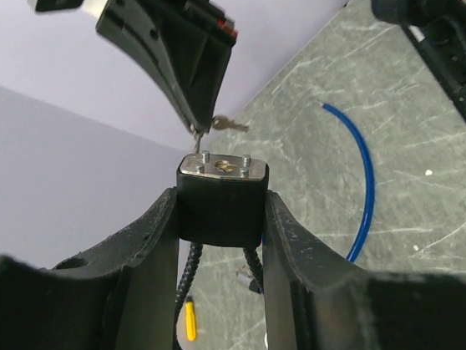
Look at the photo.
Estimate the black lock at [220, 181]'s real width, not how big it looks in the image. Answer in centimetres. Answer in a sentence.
I'd estimate 3 centimeters.
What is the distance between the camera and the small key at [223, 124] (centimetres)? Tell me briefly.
30 centimeters or so.
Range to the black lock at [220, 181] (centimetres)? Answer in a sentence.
It's 13 centimeters away.
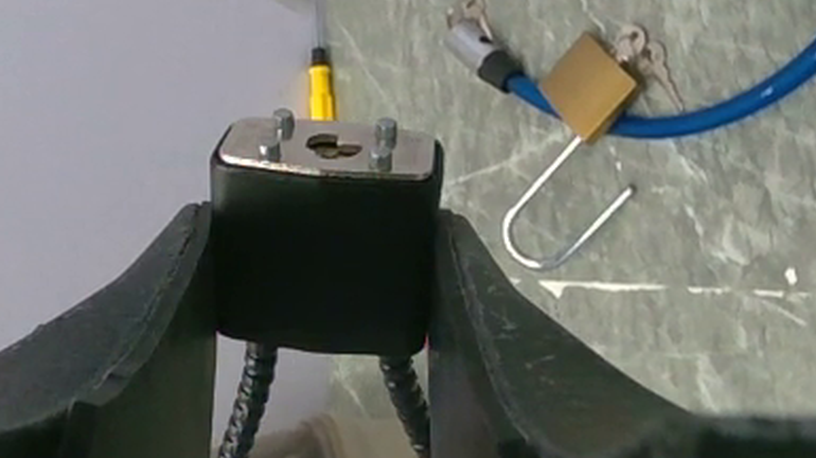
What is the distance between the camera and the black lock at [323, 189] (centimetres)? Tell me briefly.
13 centimeters or so.
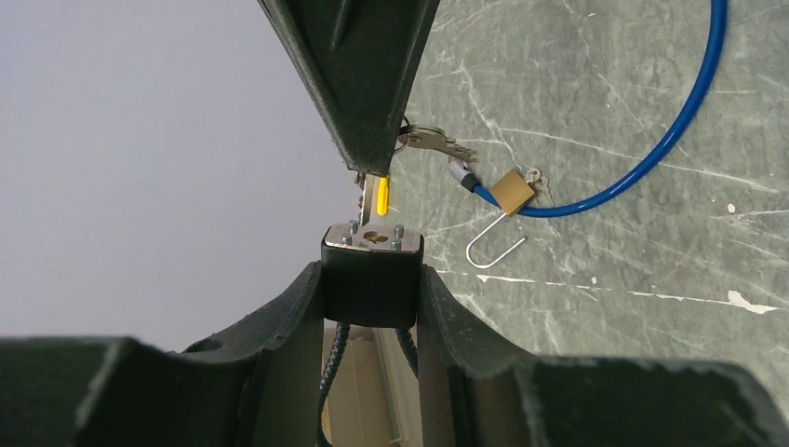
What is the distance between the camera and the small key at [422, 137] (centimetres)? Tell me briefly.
13 centimeters or so.
